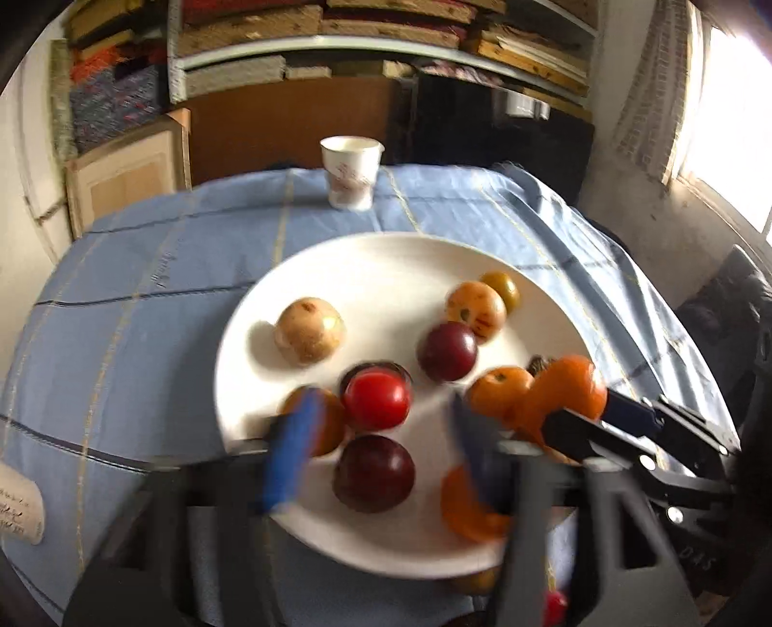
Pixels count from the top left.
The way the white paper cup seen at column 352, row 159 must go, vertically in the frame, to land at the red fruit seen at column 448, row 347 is down.
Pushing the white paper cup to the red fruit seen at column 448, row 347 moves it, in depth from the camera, closer
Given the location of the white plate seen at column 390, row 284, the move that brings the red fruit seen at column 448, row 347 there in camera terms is 0.03 m to the left, 0.05 m up and 0.08 m forward.
